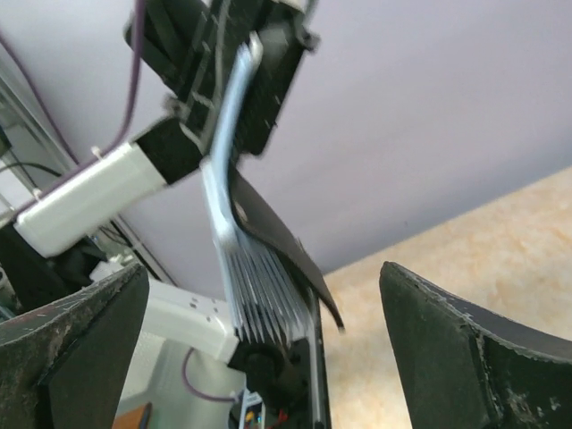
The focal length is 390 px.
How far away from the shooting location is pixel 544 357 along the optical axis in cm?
6.4

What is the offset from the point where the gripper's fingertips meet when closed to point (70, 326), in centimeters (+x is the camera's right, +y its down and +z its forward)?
(-4.2, 0.5, -6.0)

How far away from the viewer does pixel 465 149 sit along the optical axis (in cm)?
70.3

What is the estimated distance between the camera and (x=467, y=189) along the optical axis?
0.734m

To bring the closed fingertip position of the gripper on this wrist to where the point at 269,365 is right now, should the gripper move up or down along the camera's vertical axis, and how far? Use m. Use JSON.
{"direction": "down", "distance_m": 0.172}

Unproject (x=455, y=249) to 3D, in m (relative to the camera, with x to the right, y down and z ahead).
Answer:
(0.276, 0.058, 0.638)

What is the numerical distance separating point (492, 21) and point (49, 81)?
0.744m

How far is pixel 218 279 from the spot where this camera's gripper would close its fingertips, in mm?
717

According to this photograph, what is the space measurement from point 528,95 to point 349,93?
30.0 cm

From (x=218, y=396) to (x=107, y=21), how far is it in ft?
2.092

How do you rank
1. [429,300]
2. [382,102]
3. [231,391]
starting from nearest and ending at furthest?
[429,300] < [231,391] < [382,102]

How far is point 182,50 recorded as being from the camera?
31.9 cm

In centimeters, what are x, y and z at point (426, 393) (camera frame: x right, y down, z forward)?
(3.9, 5.0, 10.7)

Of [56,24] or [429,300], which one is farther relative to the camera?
[56,24]

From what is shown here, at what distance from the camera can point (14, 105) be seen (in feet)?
2.170

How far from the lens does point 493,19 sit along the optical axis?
61.1 centimetres

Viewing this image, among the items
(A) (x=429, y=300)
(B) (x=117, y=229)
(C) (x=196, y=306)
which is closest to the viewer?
(A) (x=429, y=300)

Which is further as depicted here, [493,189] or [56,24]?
[493,189]

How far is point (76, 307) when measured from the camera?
95 millimetres

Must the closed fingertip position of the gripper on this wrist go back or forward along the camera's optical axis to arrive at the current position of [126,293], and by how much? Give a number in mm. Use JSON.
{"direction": "back", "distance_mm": 25}

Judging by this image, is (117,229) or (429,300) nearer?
(429,300)

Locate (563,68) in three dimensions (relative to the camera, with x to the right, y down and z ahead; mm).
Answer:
(453, -239, 639)

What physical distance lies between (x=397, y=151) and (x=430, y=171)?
0.075m

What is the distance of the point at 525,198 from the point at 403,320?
64.0cm

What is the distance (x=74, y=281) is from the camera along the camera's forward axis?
1.443 ft

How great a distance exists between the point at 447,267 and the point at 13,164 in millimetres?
794

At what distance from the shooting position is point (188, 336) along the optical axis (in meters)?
0.476
